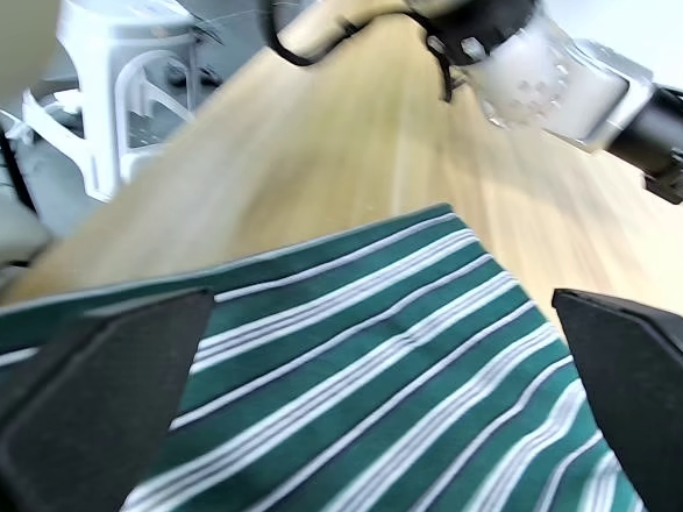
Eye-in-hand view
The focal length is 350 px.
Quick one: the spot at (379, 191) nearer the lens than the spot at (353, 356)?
Nope
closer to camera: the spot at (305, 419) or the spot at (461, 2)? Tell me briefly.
The spot at (305, 419) is closer.
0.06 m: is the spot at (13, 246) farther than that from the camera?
Yep
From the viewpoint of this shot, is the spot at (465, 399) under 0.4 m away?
Yep
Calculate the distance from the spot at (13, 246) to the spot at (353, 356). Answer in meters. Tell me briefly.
They're about 0.154 m apart.
